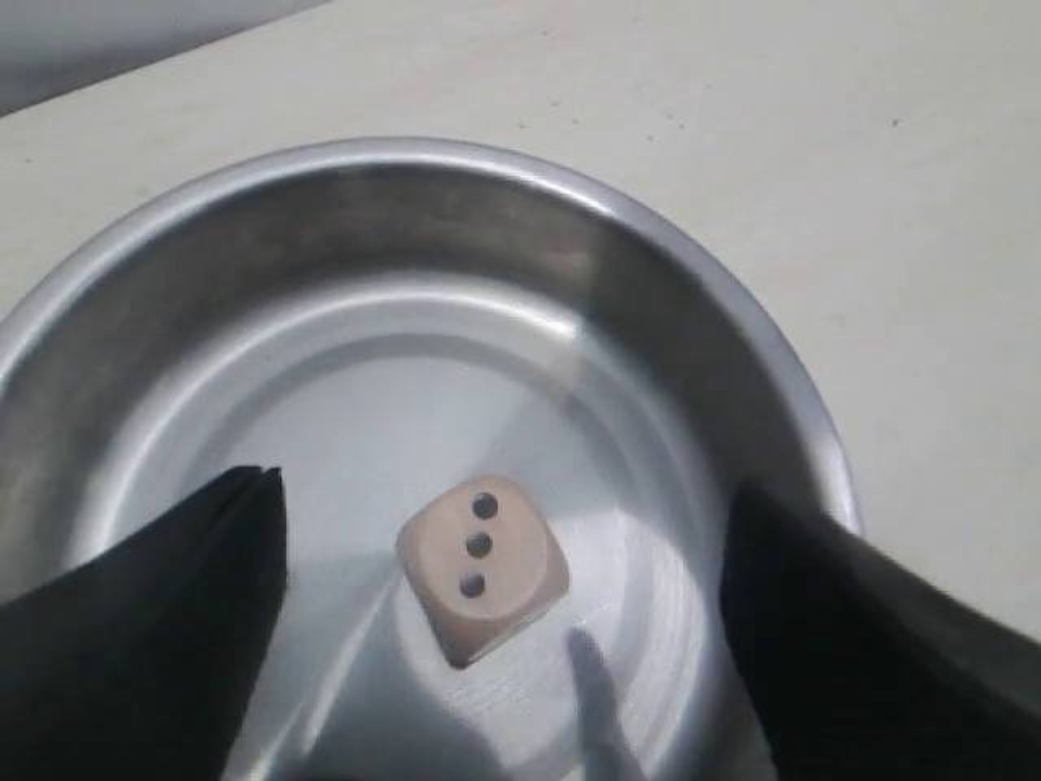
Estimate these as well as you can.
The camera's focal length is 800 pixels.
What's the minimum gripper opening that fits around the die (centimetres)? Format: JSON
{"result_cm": 3.0}

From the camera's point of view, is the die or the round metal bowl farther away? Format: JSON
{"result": "round metal bowl"}

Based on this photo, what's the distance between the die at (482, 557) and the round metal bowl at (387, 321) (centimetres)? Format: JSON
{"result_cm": 8.0}

